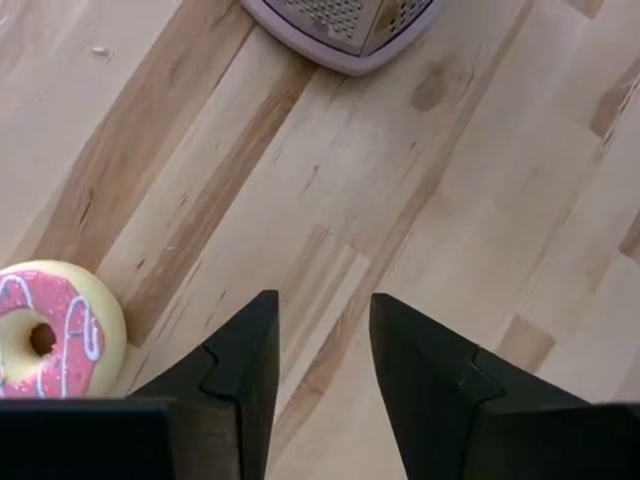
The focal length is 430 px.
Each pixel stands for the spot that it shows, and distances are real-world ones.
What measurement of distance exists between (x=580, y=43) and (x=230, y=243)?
0.928 ft

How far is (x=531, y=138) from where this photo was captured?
0.30 m

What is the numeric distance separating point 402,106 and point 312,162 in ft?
0.23

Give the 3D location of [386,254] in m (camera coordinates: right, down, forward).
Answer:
(0.041, 0.009, 0.278)

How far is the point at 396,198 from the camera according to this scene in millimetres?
282

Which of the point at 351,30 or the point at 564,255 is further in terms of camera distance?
the point at 564,255

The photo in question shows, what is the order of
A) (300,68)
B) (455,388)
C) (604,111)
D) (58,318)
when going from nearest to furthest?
1. (455,388)
2. (58,318)
3. (300,68)
4. (604,111)

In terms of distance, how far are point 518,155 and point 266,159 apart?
0.557 feet

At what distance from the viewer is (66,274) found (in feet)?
0.71

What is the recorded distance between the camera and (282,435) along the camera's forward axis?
0.26m

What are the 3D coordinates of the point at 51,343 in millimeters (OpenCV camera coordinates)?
(-150, 57, 227)

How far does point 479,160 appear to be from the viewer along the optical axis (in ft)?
0.97

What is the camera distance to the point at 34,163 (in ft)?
0.81

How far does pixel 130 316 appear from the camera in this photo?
0.25 metres

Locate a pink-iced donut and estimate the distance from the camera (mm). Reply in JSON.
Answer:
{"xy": [39, 335], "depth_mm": 226}

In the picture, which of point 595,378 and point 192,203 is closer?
point 192,203

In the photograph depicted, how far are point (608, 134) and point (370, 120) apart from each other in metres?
0.17

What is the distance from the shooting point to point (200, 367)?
2.61 inches
